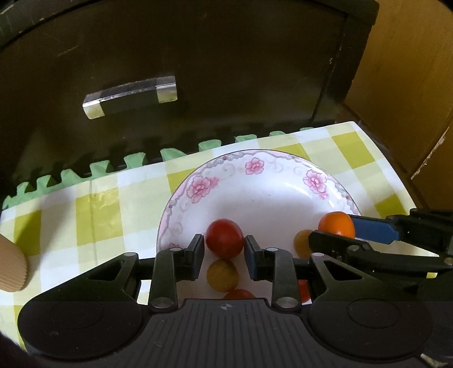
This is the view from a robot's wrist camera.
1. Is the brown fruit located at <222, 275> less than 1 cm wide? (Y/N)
N.
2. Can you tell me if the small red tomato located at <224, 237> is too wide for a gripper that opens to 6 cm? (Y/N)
N.
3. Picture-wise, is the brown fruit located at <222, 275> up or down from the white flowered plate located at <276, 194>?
Down.
